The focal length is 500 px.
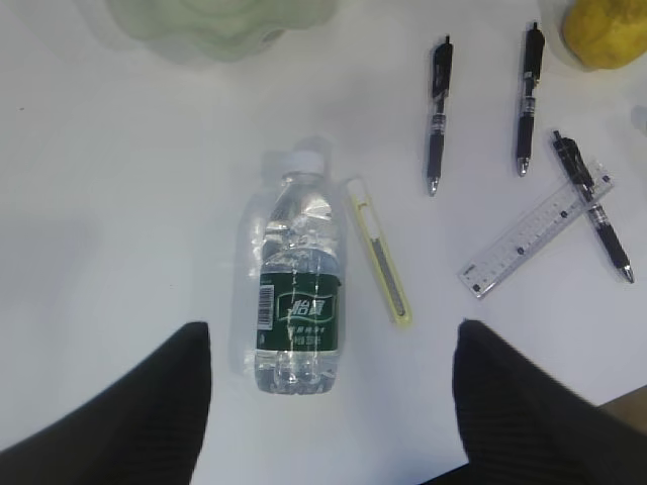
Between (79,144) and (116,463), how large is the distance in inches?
15.20

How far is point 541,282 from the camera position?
1.404 ft

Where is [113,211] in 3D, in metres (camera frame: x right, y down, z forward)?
(-0.167, -0.011, 0.398)

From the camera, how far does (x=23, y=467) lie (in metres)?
0.064

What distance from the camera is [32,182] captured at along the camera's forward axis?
39.4cm

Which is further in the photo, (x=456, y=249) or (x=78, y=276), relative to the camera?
(x=456, y=249)

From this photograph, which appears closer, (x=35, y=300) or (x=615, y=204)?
(x=35, y=300)

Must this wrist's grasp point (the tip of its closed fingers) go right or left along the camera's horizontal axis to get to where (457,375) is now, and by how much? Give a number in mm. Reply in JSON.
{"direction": "right", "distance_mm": 29}

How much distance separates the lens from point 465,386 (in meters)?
0.111

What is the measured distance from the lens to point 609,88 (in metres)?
0.465

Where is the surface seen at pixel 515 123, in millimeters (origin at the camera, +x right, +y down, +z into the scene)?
(171, -91, 449)

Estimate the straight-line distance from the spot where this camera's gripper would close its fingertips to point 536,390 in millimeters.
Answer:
48

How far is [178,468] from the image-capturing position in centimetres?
9.7

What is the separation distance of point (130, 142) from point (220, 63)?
102mm

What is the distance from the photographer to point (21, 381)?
1.217ft

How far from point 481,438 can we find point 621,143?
443mm

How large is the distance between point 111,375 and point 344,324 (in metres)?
0.181

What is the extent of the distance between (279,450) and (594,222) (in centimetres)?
32.7

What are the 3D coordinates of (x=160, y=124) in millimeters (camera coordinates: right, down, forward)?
(-135, -83, 413)

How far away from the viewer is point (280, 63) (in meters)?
0.433

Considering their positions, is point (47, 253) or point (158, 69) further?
point (158, 69)

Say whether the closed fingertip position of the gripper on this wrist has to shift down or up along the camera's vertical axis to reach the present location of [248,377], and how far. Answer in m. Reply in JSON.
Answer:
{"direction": "down", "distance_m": 0.087}

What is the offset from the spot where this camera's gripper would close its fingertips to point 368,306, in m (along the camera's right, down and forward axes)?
(0.034, 0.035, 0.287)

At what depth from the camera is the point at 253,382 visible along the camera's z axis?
0.389 metres

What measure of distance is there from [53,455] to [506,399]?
73 mm
